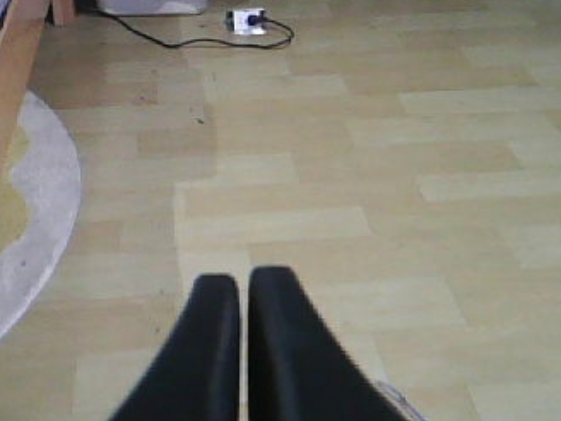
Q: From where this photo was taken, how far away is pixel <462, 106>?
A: roughly 77.6in
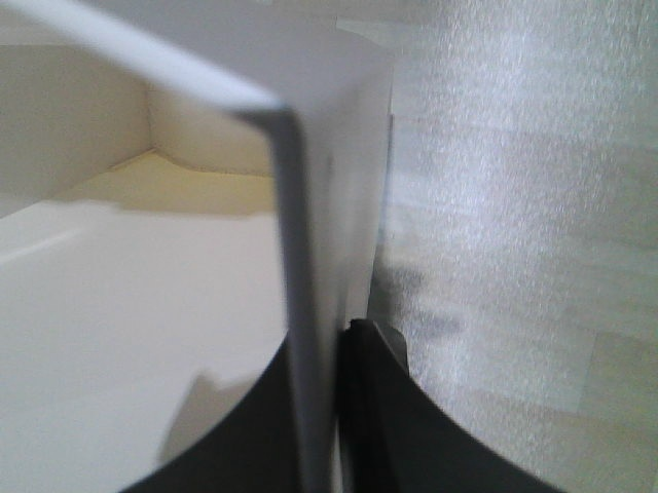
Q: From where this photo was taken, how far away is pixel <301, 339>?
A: roughly 4.2in
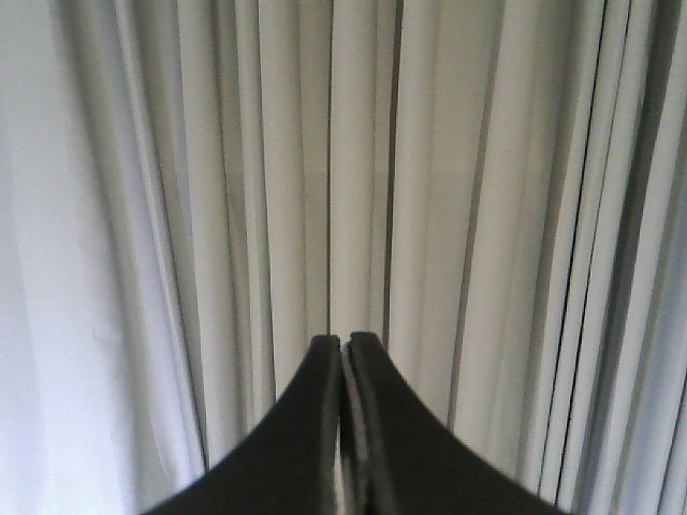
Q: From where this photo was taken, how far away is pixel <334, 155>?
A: roughly 34.3in
